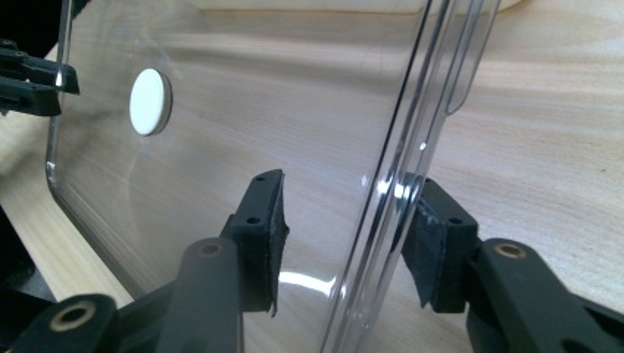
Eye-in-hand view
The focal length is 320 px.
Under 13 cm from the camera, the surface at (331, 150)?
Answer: no
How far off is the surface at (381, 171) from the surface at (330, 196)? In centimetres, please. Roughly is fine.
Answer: about 3 cm
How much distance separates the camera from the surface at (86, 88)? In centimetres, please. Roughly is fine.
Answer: about 34 cm
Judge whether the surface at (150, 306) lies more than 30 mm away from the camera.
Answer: yes
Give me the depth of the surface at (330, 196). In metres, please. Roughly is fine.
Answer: about 0.15 m
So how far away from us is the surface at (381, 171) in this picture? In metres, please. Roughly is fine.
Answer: about 0.13 m
